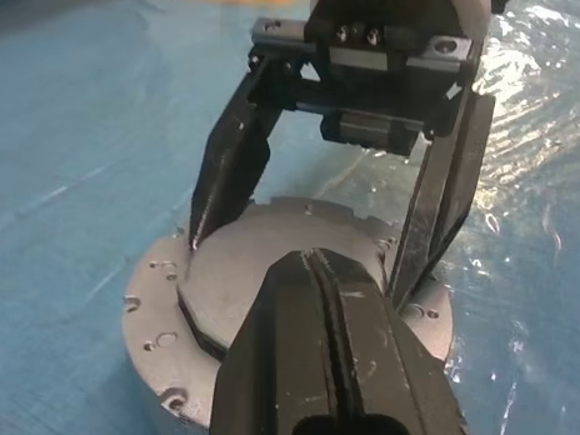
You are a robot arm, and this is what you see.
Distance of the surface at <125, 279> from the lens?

~0.207 m

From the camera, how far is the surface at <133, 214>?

~0.244 m

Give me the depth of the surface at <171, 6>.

~0.570 m

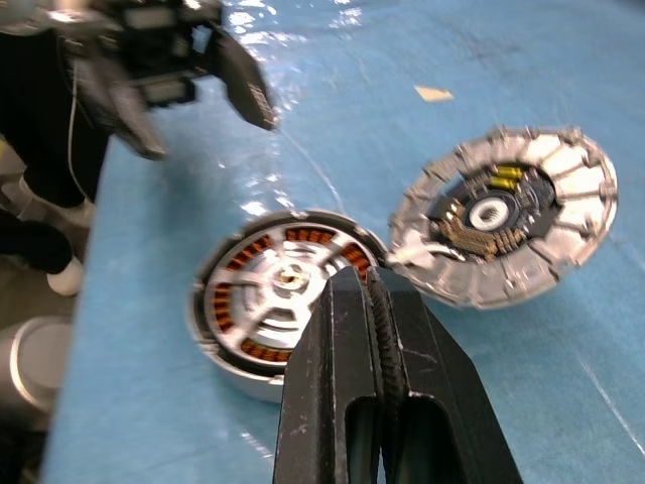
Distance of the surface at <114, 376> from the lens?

~0.209 m

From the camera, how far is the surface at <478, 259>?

~0.171 m

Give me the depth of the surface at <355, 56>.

~0.410 m

